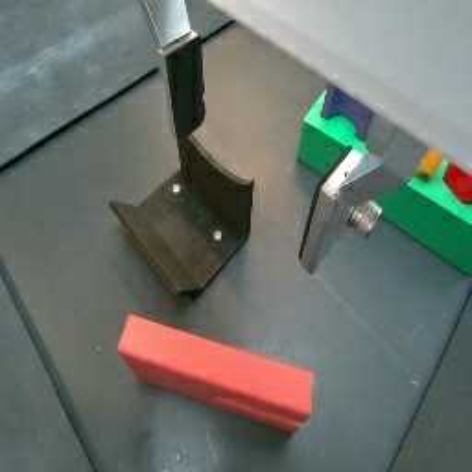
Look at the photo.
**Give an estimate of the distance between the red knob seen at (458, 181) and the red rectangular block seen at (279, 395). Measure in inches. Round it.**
10 inches or so.

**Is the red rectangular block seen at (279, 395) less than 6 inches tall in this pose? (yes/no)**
yes

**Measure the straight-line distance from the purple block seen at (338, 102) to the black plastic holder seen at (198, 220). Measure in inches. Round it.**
Looks like 8 inches.

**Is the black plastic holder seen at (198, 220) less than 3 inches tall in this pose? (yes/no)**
yes

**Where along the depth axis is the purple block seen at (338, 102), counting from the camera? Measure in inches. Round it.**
Estimated at 14 inches.

